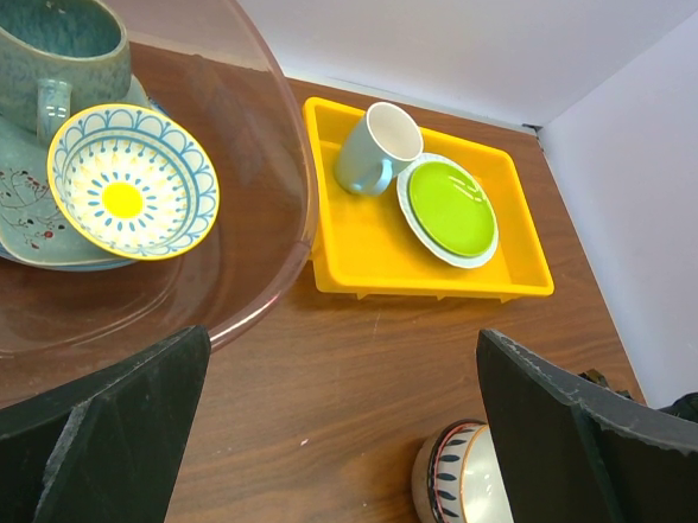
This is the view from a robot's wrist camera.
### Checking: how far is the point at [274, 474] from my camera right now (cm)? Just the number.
42.9

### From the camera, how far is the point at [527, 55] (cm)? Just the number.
76.9

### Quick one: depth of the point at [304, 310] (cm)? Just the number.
51.4

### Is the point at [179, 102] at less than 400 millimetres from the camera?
no

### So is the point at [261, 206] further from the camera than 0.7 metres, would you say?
no

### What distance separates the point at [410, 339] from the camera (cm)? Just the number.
57.1

